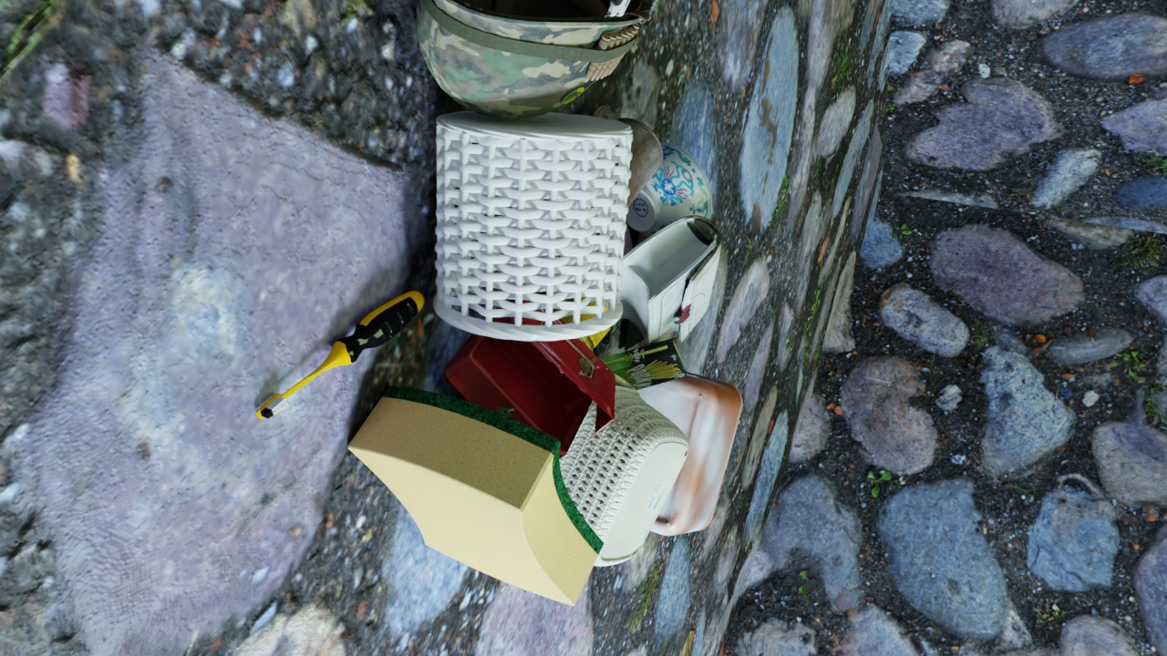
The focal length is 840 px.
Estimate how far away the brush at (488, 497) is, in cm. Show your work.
Edges: (351, 439), (598, 556)
True span across the view ≈ 27.6 cm
Apparent span = √((598 − 351)² + (556 − 439)²) = 273 px
Depth = focal length × true span ÷ apparent span = 840 × 27.6 ÷ 273 = 84.9 cm
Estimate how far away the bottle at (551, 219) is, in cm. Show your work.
Edges: (544, 159), (553, 294)
True span across the view ≈ 16.3 cm
Apparent span = √((553 − 544)² + (294 − 159)²) = 135 px
Depth = focal length × true span ÷ apparent span = 840 × 16.3 ÷ 135 = 101.4 cm
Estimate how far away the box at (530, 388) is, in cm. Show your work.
Edges: (470, 336), (612, 420)
True span across the view ≈ 18.0 cm
Apparent span = √((612 − 470)² + (420 − 336)²) = 165 px
Depth = focal length × true span ÷ apparent span = 840 × 18.0 ÷ 165 = 91.6 cm
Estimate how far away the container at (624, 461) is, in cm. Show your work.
Edges: (676, 425), (594, 565)
True span across the view ≈ 22.1 cm
Apparent span = √((676 − 594)² + (565 − 425)²) = 162 px
Depth = focal length × true span ÷ apparent span = 840 × 22.1 ÷ 162 = 114.6 cm
